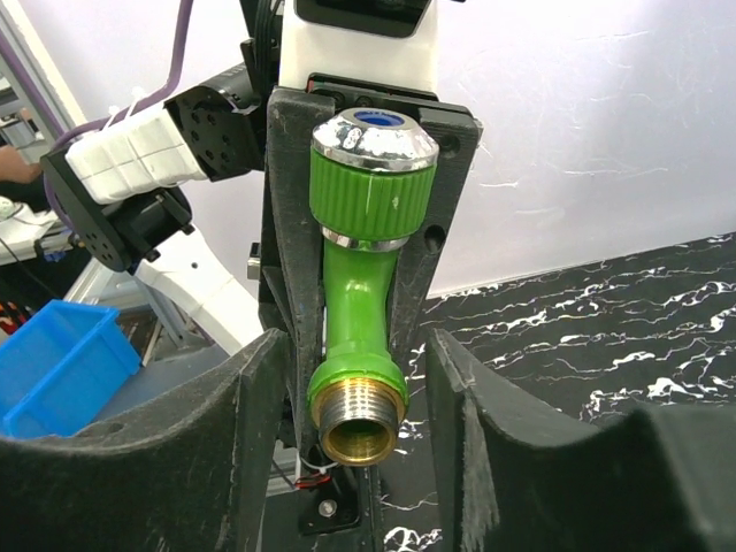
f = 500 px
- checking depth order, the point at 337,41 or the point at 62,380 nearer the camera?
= point at 337,41
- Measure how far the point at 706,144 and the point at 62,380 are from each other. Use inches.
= 39.1
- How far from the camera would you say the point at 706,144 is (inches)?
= 28.8
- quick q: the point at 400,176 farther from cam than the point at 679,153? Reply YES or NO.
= NO
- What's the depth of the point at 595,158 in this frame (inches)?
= 29.0
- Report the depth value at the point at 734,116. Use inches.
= 27.8
